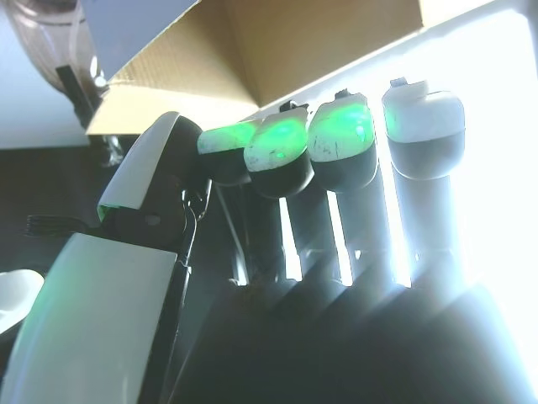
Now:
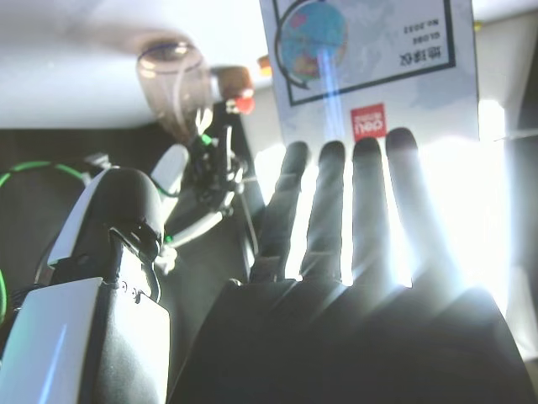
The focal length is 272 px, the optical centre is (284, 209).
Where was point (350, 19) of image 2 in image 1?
out of view
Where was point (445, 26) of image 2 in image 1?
out of view
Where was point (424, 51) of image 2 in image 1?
out of view
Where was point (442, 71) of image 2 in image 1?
out of view
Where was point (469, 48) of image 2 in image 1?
out of view
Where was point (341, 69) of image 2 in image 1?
out of view
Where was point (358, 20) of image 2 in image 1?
out of view
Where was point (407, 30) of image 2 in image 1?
out of view
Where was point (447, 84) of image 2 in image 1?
out of view
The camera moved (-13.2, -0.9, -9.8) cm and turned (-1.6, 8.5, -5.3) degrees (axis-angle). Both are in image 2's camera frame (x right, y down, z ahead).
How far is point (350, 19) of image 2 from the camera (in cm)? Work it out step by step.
Match in image 1: out of view, so can't triangulate
Depth by eye ≈ 20.6 cm
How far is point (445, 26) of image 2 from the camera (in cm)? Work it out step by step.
Match in image 1: out of view, so can't triangulate
Depth by eye ≈ 18.6 cm
